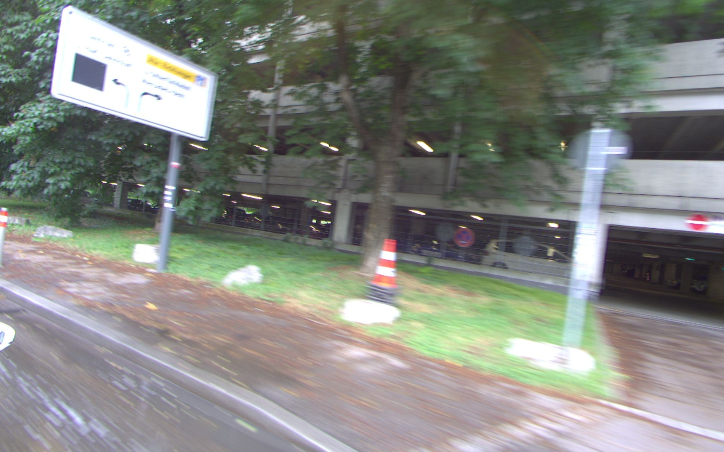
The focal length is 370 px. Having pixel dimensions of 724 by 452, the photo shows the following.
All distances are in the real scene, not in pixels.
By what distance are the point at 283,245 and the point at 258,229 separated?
270cm

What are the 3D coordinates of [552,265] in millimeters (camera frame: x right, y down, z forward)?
(7642, 1144, 15022)

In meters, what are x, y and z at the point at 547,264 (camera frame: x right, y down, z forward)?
(7.47, 1.12, 15.13)

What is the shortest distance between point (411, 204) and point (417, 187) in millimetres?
586

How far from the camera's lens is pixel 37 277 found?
19.3ft

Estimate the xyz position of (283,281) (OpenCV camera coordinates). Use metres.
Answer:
(-1.59, 0.87, 7.35)

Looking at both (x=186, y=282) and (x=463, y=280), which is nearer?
(x=186, y=282)

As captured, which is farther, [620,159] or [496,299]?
[496,299]

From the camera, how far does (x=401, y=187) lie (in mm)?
12593

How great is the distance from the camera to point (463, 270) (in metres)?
11.4

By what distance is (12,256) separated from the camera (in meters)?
7.51

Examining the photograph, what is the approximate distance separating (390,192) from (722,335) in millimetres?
7839

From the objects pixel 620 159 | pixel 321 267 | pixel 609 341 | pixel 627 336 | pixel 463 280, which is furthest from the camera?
pixel 463 280

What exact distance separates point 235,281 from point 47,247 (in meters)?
5.87

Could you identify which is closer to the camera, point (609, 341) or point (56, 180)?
point (609, 341)

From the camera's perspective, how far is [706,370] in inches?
210

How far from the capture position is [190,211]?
10861 millimetres

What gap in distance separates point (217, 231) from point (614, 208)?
590 inches

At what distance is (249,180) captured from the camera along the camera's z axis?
53.7ft

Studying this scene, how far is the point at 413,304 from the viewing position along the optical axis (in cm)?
656

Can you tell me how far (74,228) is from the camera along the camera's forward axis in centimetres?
1205

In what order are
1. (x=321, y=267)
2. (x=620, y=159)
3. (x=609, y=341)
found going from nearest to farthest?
(x=620, y=159), (x=609, y=341), (x=321, y=267)

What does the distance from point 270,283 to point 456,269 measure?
6338 mm
